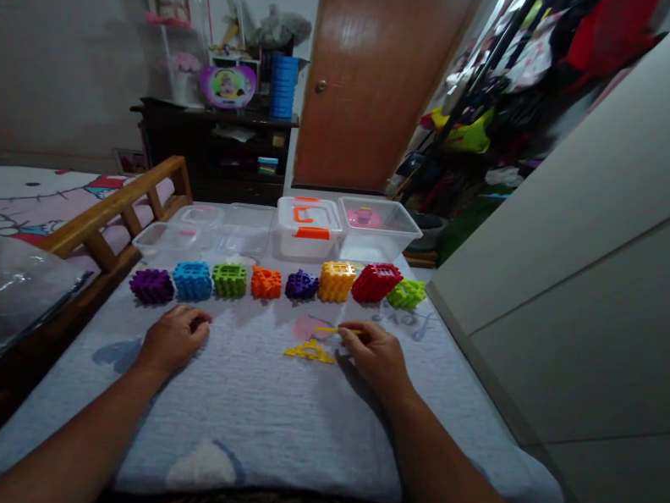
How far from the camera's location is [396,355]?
0.337 meters

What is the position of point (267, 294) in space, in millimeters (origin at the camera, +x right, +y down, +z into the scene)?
(-123, 105, 460)

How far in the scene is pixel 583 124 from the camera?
2.811ft

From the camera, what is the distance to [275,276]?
460mm

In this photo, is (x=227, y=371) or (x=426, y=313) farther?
(x=426, y=313)

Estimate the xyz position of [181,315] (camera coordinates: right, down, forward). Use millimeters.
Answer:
(-221, 122, 339)

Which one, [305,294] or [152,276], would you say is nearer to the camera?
[152,276]

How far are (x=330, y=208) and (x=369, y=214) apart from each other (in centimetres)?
88.1

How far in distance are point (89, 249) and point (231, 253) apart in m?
0.291

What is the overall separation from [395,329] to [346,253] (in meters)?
0.251

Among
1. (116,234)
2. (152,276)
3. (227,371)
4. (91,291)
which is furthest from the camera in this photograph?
(116,234)

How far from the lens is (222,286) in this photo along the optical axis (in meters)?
0.432

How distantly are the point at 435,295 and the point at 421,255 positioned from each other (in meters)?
0.318

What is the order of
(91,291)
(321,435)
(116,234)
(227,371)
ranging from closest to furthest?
(321,435)
(227,371)
(91,291)
(116,234)

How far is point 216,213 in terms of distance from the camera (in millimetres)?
593

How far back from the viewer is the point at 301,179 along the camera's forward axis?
2515 mm

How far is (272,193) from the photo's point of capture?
189.5 cm

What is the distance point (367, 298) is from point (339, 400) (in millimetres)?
231

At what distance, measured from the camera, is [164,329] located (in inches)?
12.06

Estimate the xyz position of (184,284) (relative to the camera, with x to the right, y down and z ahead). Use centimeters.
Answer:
(-24.9, 7.2, 39.6)

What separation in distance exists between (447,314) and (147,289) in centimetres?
119.0

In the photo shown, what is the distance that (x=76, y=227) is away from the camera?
431mm

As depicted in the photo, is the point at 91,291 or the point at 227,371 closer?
the point at 227,371
